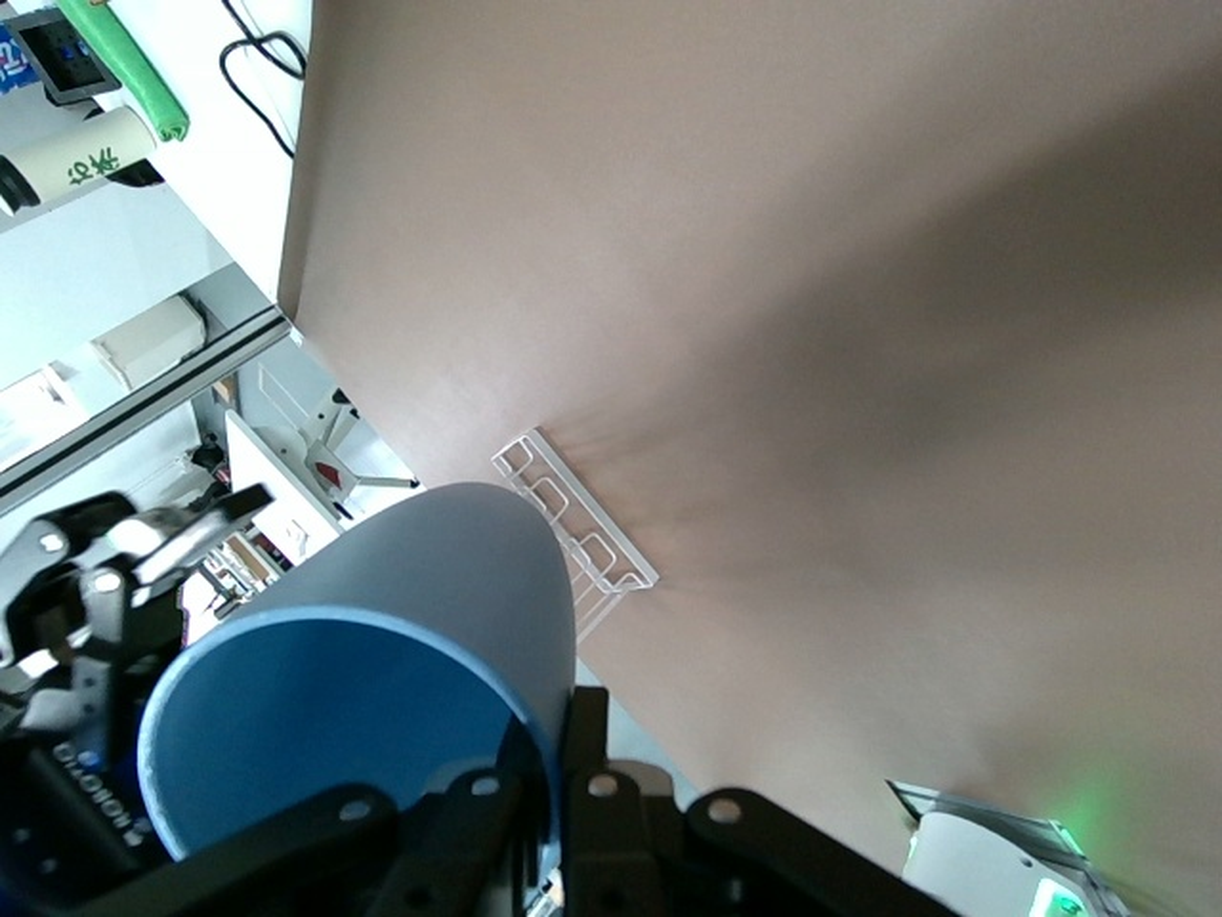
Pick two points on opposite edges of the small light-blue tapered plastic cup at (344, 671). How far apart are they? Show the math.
Physical size ≈ 7.4 cm
Endpoints: (170, 667), (571, 677)
Size in pixels = √((571 - 170)² + (677 - 667)²) = 401 px
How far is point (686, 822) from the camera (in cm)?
11.0
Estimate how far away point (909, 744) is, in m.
0.732
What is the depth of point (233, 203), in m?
1.007
